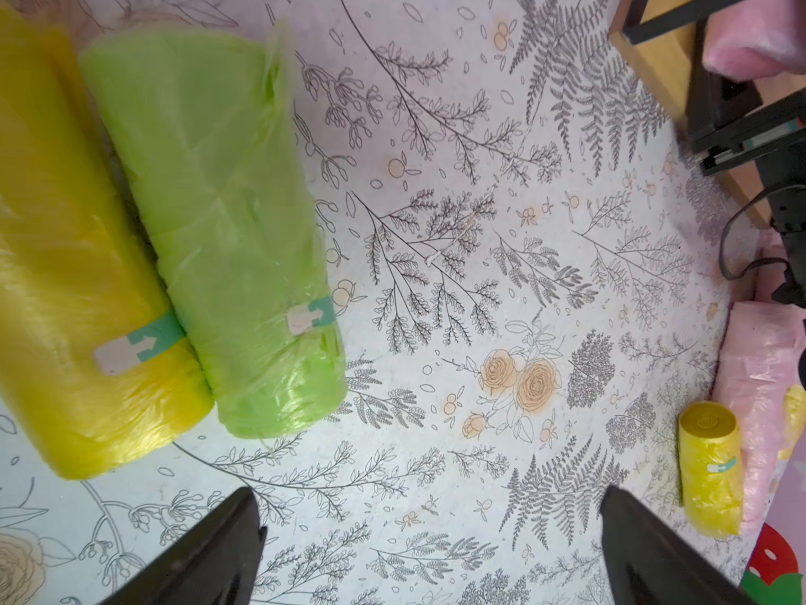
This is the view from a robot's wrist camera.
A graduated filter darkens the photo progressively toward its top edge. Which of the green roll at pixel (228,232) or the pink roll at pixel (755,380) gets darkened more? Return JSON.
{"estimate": "the green roll"}

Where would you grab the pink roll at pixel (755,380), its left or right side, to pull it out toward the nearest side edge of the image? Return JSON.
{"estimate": "right"}

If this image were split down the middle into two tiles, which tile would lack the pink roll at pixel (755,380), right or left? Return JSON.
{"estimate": "left"}

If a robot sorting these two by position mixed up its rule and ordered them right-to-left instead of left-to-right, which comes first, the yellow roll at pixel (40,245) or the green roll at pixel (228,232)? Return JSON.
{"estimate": "the green roll"}

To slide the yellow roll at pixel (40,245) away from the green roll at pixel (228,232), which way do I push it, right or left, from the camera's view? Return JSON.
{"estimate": "left"}

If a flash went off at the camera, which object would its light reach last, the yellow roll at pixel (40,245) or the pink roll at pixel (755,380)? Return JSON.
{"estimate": "the pink roll"}

